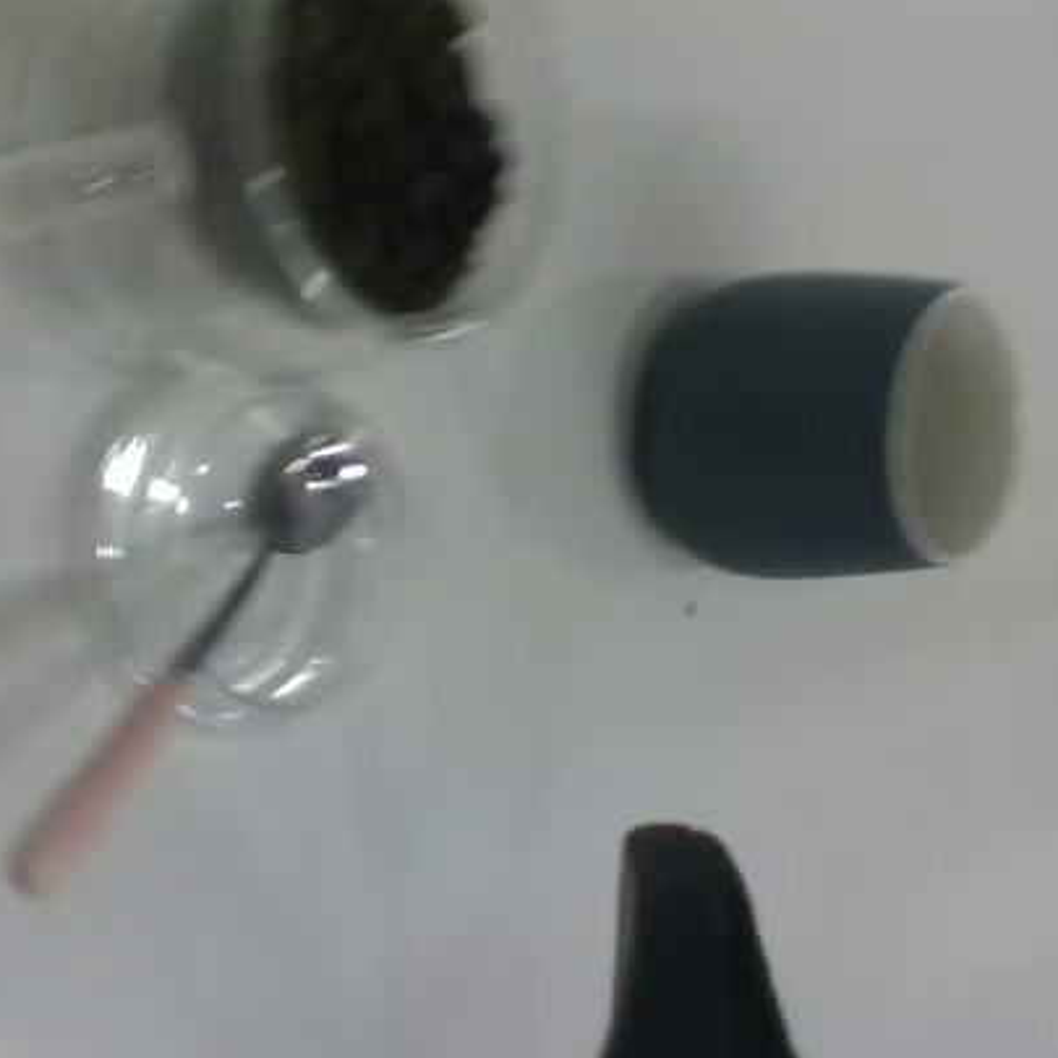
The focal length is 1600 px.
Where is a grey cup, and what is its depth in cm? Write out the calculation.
Pixel: (811, 421)
Edge pixels: (628, 427), (1017, 427)
Size in pixels = 1017 - 628 = 389 px
Actual size ≈ 11.6 cm
Distance = focal length * actual size / size in pixels = 1600 * 11.6 / 389 = 47.7 cm
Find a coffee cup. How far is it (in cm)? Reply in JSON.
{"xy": [272, 142], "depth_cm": 29.0}
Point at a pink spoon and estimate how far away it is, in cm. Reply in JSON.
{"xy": [186, 680], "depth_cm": 38.1}
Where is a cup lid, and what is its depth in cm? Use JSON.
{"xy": [223, 547], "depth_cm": 38.5}
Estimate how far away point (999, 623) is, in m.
0.687
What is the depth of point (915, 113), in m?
0.608
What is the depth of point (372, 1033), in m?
0.439
